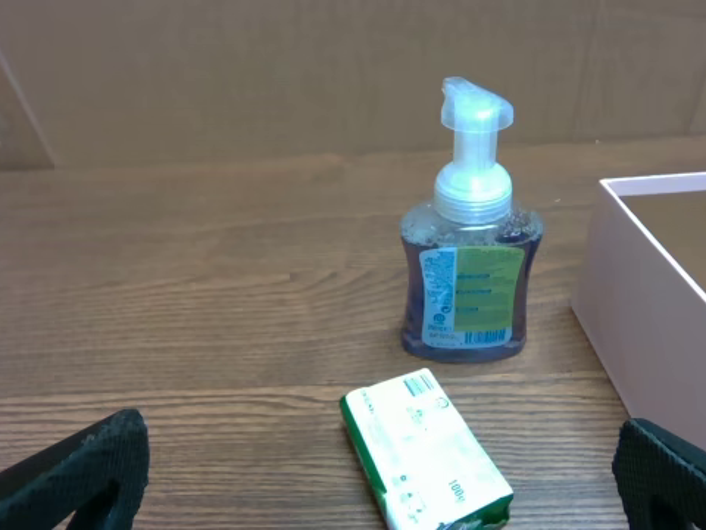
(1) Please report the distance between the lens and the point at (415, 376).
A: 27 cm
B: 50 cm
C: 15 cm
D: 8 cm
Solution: A
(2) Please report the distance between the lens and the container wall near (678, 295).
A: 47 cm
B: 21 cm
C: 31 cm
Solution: B
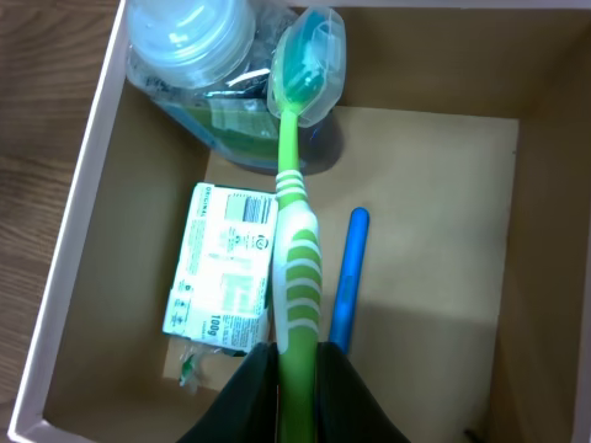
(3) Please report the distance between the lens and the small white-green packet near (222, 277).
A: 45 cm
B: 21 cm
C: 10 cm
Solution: B
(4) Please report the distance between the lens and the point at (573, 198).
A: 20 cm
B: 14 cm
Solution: B
